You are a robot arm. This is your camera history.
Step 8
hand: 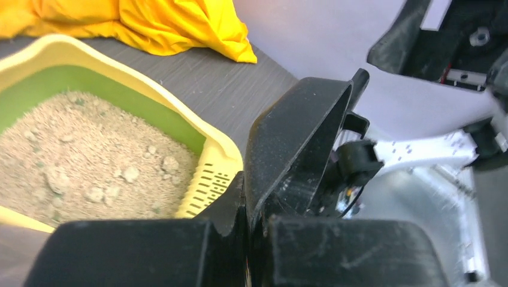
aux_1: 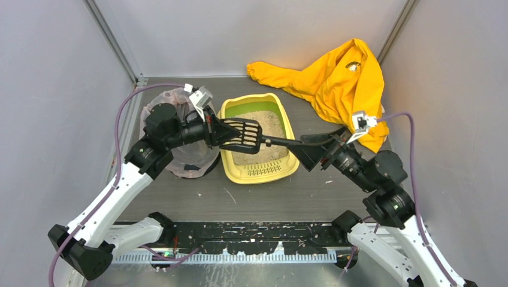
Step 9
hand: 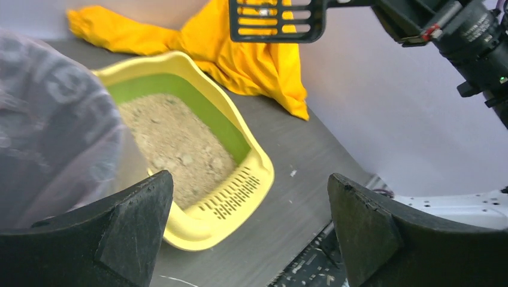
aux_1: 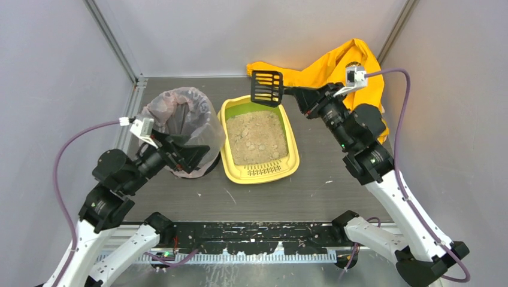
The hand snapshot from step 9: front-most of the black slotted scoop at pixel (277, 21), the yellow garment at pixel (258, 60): The black slotted scoop
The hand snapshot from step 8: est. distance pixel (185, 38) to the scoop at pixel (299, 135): 0.585 metres
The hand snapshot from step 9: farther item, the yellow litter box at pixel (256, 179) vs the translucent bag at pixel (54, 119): The yellow litter box
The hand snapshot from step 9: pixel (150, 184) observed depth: 0.119 metres
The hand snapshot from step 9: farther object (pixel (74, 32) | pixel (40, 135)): Pixel (74, 32)
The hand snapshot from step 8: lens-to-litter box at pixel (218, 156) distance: 0.424 metres
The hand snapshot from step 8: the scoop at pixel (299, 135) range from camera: 0.104 metres
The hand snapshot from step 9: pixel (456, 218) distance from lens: 0.443 metres
